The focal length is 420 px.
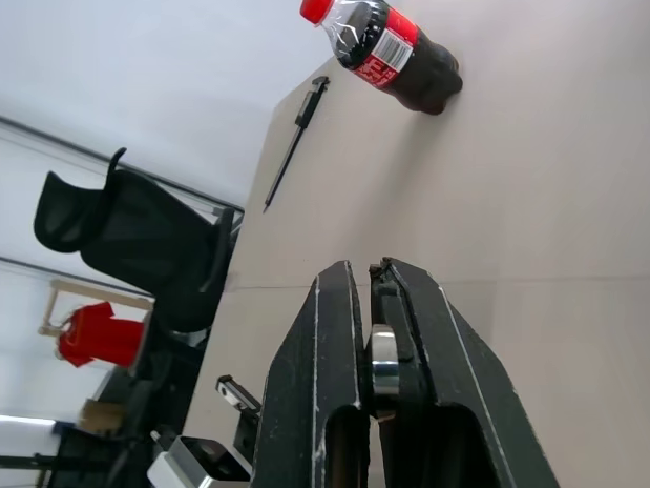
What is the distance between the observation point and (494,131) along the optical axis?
323 mm

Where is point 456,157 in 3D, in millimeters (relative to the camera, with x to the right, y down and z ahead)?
(111, -74, 351)

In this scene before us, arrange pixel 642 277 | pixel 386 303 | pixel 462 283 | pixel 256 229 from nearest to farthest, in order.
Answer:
pixel 386 303, pixel 642 277, pixel 462 283, pixel 256 229

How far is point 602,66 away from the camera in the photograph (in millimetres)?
260

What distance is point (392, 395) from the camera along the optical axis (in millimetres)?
61

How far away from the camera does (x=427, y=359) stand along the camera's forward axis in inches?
2.48

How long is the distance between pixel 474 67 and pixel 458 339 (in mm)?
363

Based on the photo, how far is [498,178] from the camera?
30.4 centimetres

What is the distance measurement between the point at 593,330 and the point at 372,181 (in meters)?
0.27

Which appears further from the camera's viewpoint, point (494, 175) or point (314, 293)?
point (494, 175)

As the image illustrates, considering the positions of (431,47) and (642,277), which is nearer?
(642,277)

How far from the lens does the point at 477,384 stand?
60 mm

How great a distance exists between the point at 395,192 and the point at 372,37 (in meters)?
0.14

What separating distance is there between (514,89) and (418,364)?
319 mm

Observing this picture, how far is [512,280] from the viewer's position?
26.6 centimetres

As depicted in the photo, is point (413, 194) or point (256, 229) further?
point (256, 229)

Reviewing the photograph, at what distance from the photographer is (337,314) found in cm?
7.3

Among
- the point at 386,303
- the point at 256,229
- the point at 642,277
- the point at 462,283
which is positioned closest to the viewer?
the point at 386,303

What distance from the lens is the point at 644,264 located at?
0.21 metres

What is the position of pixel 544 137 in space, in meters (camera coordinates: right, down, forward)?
(0.150, -0.073, 0.281)

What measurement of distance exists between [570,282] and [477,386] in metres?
0.21

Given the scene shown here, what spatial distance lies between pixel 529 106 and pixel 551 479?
0.30 metres

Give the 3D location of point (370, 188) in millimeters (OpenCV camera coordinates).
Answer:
(49, -59, 447)
